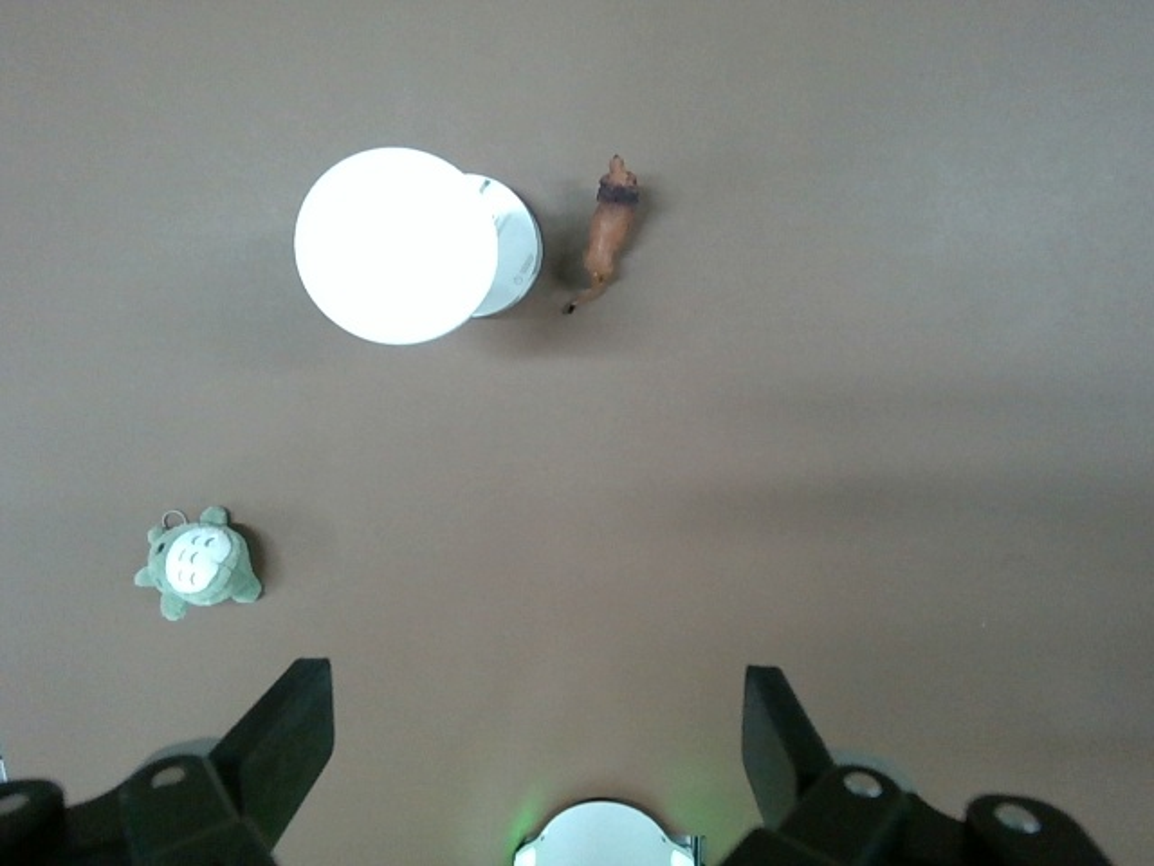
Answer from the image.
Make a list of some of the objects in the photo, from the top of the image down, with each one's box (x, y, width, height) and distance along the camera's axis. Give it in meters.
white round lamp: [294, 148, 247, 197], 0.403 m
brown dog figurine: [563, 155, 77, 159], 0.541 m
green plush toy keychain: [135, 507, 126, 114], 0.632 m

